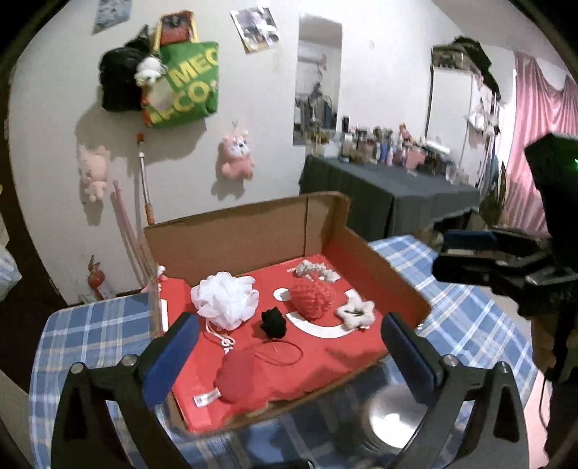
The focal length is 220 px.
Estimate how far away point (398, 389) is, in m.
0.132
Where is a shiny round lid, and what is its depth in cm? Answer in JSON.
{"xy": [392, 422], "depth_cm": 11.0}
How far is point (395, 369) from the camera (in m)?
0.257
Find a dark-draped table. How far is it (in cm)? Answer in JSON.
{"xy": [390, 195], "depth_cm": 76.1}
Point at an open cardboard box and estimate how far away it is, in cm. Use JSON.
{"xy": [231, 238], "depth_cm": 36.4}
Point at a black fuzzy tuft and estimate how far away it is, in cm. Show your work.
Position in the image: (273, 322)
Endpoints: (261, 329), (285, 319)
Apparent size = sqrt((285 - 261)^2 + (329 - 319)^2) = 26 px
Actual size: about 3.6 cm
Distance from the camera = focal length * actual size / apparent size = 220 * 3.6 / 26 = 30.5 cm
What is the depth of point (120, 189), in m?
0.857
